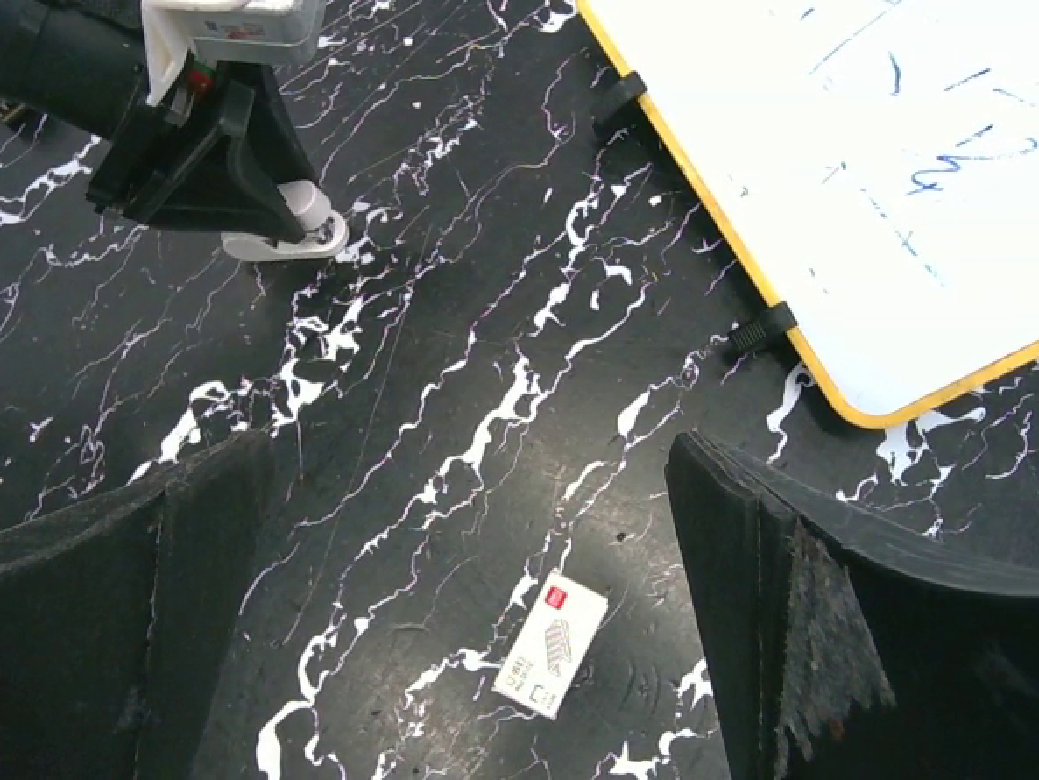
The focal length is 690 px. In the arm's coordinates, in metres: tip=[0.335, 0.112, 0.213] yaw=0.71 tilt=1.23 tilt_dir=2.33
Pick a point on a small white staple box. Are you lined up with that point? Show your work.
Small white staple box: pixel (545, 658)
Where the gripper would land, going straight down: (531, 536)
Offset right in the picture: about 0.006 m
Offset up in the picture: about -0.055 m
Picture right, in the arm's axes = (cos(yaw), sin(yaw)) = (cos(0.71), sin(0.71)) = (0.758, 0.652)
Picture up, in the arm's axes = (-sin(yaw), cos(yaw)) = (-0.652, 0.758)
Move = offset right * picture right + offset up * picture up = 0.006 * (0.758, 0.652) + (-0.055) * (-0.652, 0.758) = (0.040, -0.038) m
Target = tip + move = (0.335, 0.112) + (0.040, -0.038) = (0.375, 0.074) m
Length of the move = sqrt(0.040^2 + (-0.038)^2) = 0.055 m
Lined up (within 0.02 m)? 0.055 >= 0.02, so no
